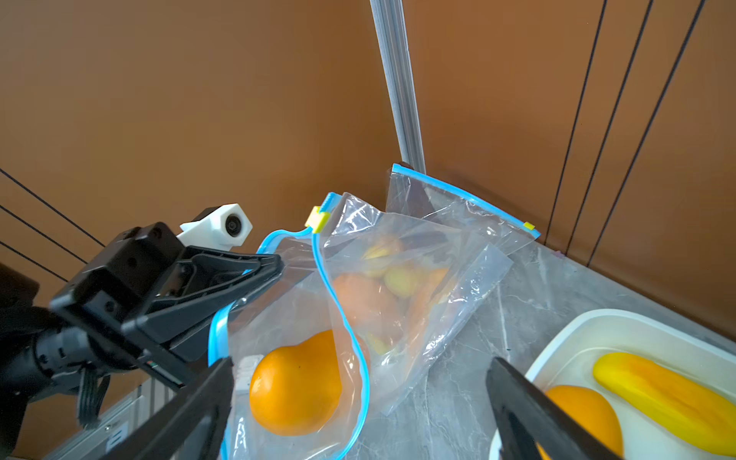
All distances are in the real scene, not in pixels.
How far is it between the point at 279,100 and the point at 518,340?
0.556 m

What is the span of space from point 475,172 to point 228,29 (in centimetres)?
51.9

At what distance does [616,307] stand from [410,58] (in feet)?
1.811

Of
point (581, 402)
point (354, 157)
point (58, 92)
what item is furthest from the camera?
point (354, 157)

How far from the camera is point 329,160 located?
581 millimetres

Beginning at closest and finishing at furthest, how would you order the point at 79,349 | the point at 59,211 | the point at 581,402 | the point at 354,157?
1. the point at 79,349
2. the point at 581,402
3. the point at 59,211
4. the point at 354,157

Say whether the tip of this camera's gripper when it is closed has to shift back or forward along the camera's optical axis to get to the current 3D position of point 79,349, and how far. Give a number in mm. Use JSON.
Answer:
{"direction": "forward", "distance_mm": 68}

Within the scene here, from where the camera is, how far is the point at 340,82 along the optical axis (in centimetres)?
52.5

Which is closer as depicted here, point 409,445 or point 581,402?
point 581,402

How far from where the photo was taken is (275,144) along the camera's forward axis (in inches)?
19.78

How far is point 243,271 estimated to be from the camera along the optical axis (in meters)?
0.194

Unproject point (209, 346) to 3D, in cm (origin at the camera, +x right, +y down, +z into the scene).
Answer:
(-9.7, 7.3, 16.6)

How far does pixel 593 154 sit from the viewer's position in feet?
1.206

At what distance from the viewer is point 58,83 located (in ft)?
1.060

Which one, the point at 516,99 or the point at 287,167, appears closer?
the point at 516,99

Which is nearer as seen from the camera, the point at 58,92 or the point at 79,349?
the point at 79,349

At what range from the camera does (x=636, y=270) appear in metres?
0.408

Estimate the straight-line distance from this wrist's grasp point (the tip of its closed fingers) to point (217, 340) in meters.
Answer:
0.118

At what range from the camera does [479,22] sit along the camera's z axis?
0.394m

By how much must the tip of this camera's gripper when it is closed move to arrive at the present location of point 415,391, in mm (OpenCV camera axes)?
(86, 190, 304)

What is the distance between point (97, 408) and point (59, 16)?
1.346ft

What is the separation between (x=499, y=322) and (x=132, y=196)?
0.629 metres

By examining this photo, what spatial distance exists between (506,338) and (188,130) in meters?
0.599

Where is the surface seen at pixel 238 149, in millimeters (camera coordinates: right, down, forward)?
(-221, -128, 470)

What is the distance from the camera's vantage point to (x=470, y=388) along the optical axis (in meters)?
0.382

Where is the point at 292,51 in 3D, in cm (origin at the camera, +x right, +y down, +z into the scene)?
(-11.9, -28.5, 45.5)

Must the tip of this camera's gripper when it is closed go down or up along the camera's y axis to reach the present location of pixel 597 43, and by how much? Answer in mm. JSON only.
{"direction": "up", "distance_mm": 249}
